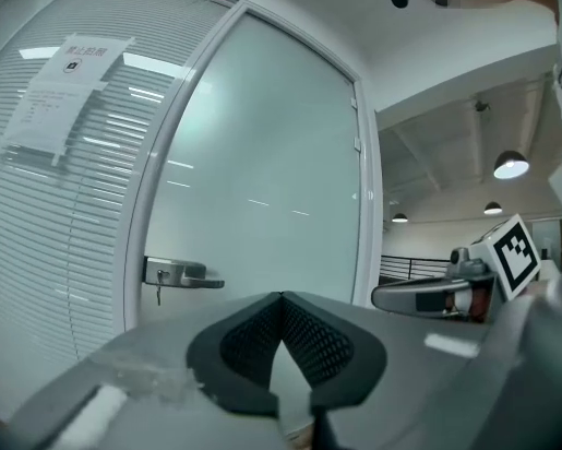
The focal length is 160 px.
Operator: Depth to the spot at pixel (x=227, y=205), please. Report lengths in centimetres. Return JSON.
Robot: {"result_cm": 46.8}
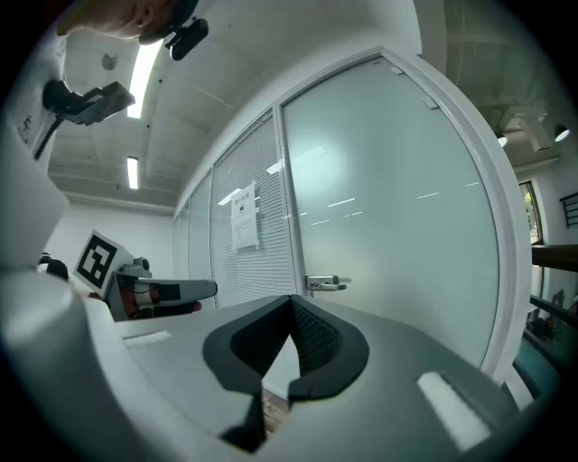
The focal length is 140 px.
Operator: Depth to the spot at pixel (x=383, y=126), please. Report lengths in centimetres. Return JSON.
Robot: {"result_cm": 45.5}
